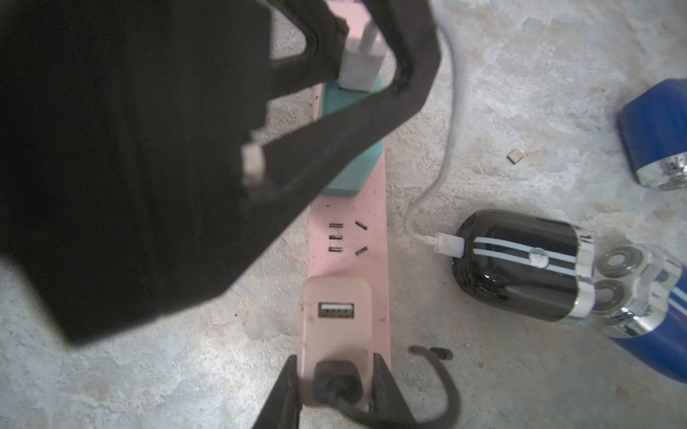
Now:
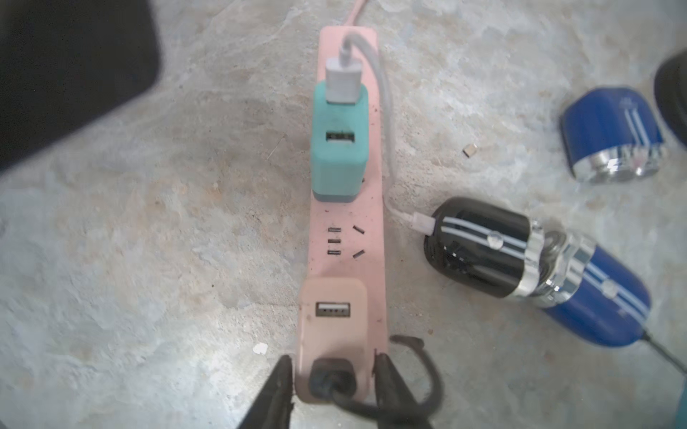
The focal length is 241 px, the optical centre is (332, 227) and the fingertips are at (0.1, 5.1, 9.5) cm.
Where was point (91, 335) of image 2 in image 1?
[106, 372]
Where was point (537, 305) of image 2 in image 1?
[607, 335]
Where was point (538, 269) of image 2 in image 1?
[595, 287]
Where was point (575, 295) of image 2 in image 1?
[660, 325]
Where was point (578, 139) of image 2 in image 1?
[642, 138]
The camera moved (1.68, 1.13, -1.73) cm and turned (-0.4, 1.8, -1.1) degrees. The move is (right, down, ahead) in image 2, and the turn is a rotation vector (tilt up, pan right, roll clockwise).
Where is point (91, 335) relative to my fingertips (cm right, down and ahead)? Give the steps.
Same point in image 1: (106, 372)
Lens distortion: small
With the camera's turn undone = (106, 372) rotated by (0.4, -1.8, 1.1) degrees = (89, 370)
Parallax in y = 370 − 335 = 35 px
Pixels from centre = 370 − 227 = 143 px
Depth = (focal length × move down − pixels from centre × move ahead) / parallax = (241 × 1.13 − 143 × (-1.73)) / 35 = (272.33 − (-247.39)) / 35 = 519.72 / 35 = 14.8 cm
Right of the camera ≈ -14.9 cm
Down from the camera ≈ 6.2 cm
Offset = (right, down, depth) − fingertips = (-14.9, 6.2, 14.8) − (0.1, 5.1, 9.5) = (-15.0, 1.1, 5.3) cm
Between the fingers? no
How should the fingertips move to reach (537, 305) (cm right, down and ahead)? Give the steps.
Same point in image 1: (607, 335)
Lens distortion: small
With the camera's turn undone = (607, 335) rotated by (0.4, -1.8, 1.1) degrees = (587, 334)
Parallax in x = 587 − 537 = 50 px
Pixels from centre = 587 − 332 = 255 px
Depth = (focal length × move right − pixels from centre × move ahead) / parallax = (241 × 1.68 − 255 × (-1.73)) / 50 = (404.88 − (-441.15)) / 50 = 846.03 / 50 = 16.9 cm
Right of the camera ≈ 14.4 cm
Down from the camera ≈ 5.1 cm
Offset = (right, down, depth) − fingertips = (14.4, 5.1, 16.9) − (0.1, 5.1, 9.5) = (14.3, 0.0, 7.4) cm
Between the fingers? no
